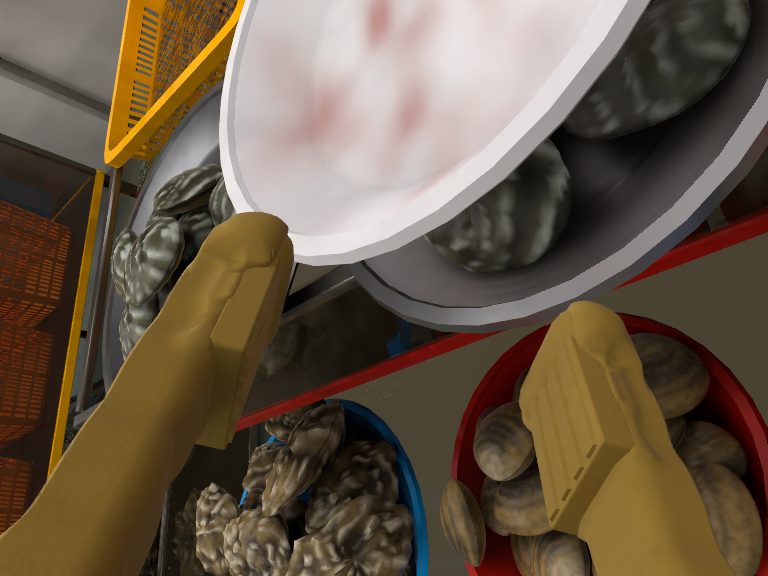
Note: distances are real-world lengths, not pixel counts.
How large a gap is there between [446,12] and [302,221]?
0.13 m

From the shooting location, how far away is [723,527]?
508 mm

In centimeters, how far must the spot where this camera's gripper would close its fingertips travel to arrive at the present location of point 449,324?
20.8

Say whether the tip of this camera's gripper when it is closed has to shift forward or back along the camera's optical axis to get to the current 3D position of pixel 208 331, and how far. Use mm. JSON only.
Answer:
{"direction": "back", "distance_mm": 38}

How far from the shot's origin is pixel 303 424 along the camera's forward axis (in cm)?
83.2

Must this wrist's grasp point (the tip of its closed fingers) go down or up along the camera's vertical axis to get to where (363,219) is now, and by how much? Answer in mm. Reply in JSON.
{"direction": "up", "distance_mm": 37}

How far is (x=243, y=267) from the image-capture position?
0.12 m

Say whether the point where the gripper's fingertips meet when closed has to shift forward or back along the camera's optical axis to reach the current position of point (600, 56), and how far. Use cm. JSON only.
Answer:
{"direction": "forward", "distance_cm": 6.8}

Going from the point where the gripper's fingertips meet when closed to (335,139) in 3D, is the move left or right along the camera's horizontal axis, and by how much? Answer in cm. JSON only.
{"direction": "left", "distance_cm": 3.3}

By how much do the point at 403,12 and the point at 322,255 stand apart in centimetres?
15.7

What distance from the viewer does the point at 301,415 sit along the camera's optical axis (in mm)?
899

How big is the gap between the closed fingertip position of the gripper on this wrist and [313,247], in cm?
15.9

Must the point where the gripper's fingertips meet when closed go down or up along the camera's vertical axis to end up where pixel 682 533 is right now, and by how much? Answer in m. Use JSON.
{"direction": "down", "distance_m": 0.027}

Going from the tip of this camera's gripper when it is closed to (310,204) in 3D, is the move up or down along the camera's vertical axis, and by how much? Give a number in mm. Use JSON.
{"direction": "up", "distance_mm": 50}

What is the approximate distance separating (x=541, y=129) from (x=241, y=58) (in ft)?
0.85

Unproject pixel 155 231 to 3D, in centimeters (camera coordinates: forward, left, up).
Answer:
(55.9, 19.6, 4.9)

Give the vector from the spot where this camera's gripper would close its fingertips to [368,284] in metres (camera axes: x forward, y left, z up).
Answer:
(0.263, 0.015, 0.009)

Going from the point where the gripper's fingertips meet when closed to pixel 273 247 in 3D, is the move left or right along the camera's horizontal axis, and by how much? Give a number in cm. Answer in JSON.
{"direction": "left", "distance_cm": 2.6}

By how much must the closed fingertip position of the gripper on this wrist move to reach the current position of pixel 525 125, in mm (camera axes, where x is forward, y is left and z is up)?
(80, -41, 61)

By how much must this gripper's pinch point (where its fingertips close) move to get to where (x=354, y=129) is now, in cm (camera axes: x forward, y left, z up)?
(22.1, 2.2, 9.4)
